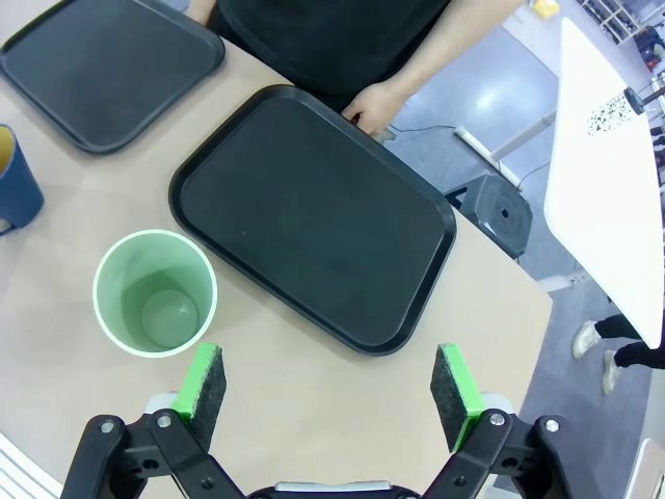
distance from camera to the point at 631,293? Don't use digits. Twenty-nine inches.
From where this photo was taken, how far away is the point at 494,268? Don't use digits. Twenty-two inches.
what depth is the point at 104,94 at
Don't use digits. Sixteen inches.
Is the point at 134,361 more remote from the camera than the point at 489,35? No.
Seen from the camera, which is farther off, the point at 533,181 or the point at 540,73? The point at 540,73.
